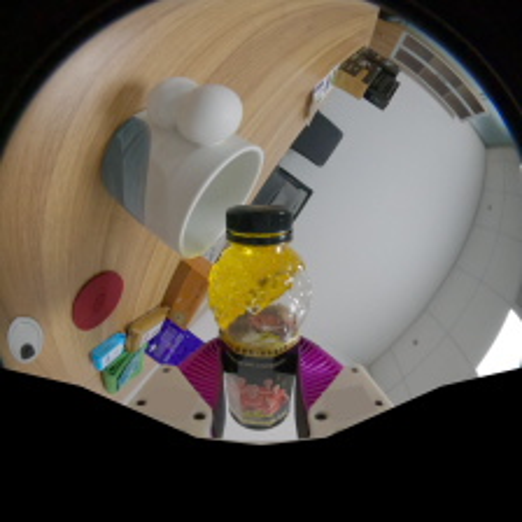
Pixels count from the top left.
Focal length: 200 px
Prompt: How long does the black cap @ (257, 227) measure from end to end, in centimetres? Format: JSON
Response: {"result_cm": 3.2}

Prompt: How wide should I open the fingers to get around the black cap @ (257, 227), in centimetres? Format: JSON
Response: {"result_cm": 1.8}

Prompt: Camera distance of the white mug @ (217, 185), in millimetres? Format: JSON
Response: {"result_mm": 164}

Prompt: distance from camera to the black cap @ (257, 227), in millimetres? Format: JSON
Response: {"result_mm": 94}

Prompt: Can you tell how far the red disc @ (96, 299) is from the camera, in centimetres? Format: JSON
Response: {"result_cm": 17.0}

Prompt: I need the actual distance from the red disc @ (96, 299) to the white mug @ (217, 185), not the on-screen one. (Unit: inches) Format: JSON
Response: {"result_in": 7.3}

